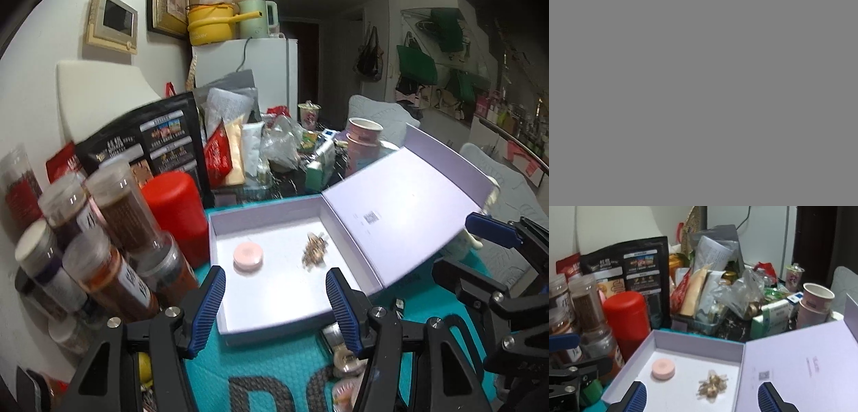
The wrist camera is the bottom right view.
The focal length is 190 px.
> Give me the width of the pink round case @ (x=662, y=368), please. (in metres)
Approximately 0.053 metres.
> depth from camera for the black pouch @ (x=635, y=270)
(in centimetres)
I'd estimate 44.6 centimetres.
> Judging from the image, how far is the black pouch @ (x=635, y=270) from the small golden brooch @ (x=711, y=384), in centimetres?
Roughly 33.3 centimetres in a straight line.
